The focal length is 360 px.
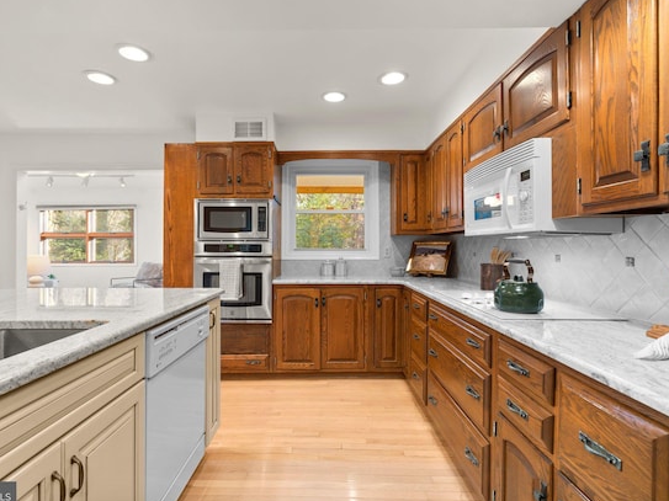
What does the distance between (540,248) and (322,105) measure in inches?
81.7

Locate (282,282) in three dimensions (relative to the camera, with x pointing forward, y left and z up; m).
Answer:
(3.25, 0.46, -0.28)

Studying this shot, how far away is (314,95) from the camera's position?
2.98 meters

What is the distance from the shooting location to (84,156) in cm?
389

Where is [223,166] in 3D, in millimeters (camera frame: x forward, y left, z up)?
(3281, 1011, 763)

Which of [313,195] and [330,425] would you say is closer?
[330,425]

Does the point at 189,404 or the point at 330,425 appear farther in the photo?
the point at 330,425

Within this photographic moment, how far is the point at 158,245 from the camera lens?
24.0ft

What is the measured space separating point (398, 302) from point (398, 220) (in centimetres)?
80

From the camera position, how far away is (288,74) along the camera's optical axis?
103 inches

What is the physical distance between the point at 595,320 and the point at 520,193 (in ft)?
2.02

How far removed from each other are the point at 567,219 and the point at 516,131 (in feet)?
1.81

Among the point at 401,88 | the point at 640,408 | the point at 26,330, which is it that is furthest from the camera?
the point at 401,88

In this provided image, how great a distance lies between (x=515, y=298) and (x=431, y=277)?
1916 mm

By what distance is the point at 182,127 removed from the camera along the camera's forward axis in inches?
148

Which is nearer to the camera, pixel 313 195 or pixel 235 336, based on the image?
pixel 235 336

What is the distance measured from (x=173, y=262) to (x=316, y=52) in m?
2.16

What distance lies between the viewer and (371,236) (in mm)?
3913

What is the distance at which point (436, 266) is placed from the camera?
3.43m

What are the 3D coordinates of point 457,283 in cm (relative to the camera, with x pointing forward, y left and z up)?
(307, -102, -28)

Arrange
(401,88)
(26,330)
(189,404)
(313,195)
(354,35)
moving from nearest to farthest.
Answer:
(26,330), (189,404), (354,35), (401,88), (313,195)

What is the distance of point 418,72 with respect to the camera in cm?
263

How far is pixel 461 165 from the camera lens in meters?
2.57
